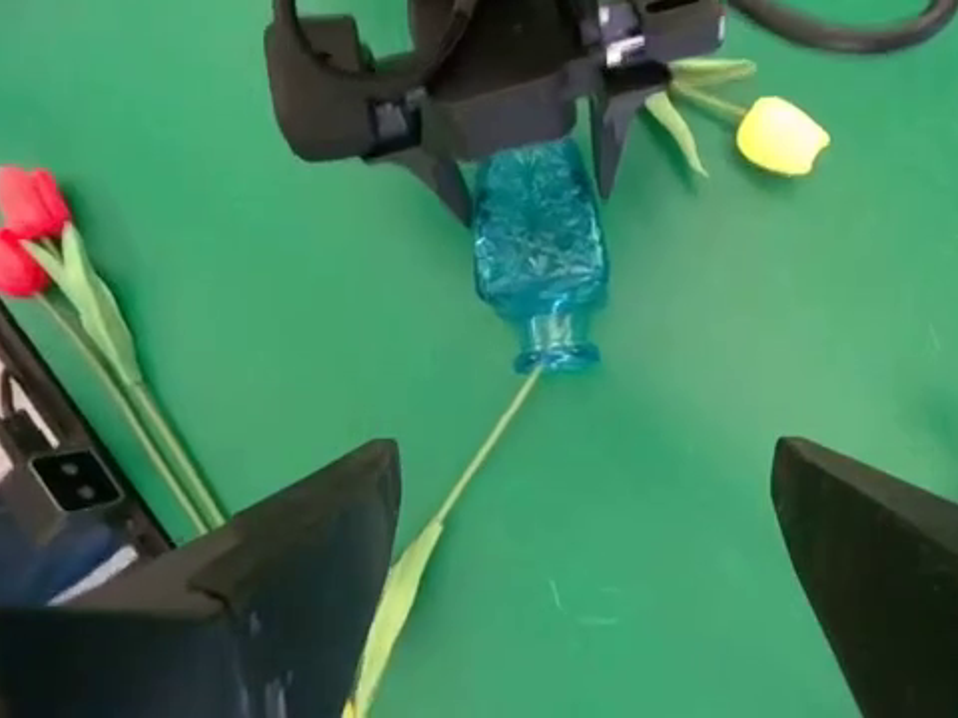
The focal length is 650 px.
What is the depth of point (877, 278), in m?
0.368
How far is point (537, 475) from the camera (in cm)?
38.6
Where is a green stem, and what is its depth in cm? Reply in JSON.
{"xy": [466, 479], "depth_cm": 39.0}
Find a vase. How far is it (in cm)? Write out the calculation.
Pixel: (539, 252)
Edges: (474, 258), (606, 252)
Size in pixels = sqrt((606 - 474)^2 + (258 - 252)^2) = 132 px
Actual size ≈ 7.1 cm
Depth = focal length * actual size / size in pixels = 650 * 7.1 / 132 = 35.0 cm
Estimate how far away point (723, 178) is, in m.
0.380
